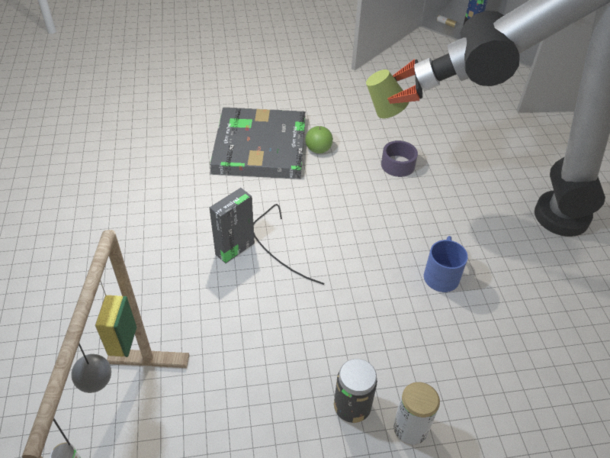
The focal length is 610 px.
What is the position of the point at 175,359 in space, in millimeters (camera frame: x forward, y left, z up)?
(1225, 258, -259)

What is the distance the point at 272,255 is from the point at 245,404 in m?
0.370

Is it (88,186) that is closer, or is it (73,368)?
(73,368)

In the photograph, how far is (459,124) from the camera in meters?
1.773

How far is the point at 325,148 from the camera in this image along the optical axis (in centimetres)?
163.5

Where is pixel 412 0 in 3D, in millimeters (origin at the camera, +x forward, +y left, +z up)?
(1995, -351, 742)

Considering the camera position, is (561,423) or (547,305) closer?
(561,423)

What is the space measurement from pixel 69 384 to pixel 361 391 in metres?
0.573

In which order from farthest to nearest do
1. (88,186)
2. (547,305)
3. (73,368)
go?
(88,186) → (547,305) → (73,368)

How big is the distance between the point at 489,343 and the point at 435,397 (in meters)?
0.274

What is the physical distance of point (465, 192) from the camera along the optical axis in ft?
5.193

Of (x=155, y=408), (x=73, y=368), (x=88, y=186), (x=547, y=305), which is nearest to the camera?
(x=73, y=368)

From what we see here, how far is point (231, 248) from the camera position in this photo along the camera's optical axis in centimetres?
138.7

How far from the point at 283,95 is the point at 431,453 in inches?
44.16

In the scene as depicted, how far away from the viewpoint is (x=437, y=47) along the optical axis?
6.704 feet

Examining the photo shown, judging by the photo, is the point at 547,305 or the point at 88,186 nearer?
the point at 547,305

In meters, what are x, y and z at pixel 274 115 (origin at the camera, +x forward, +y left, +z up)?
(1.716, 0.084, 0.316)

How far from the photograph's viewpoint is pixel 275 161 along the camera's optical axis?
5.211 feet

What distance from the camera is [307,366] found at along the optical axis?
1235 mm

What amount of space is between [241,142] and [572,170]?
2.683 feet

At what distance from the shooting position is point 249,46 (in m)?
2.020

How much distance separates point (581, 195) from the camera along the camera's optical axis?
55.01 inches

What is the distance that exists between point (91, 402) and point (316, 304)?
493 mm
